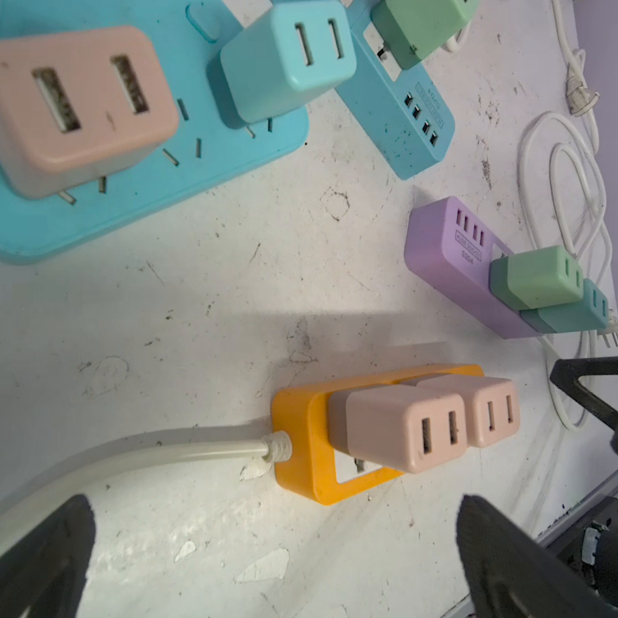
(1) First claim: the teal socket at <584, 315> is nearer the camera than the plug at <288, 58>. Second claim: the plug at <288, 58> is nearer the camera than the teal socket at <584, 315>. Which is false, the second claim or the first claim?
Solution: the first claim
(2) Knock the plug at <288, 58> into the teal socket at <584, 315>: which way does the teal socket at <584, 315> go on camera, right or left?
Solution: right
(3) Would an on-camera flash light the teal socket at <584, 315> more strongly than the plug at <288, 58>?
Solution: no
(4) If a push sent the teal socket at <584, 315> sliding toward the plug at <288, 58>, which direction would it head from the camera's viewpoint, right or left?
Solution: left
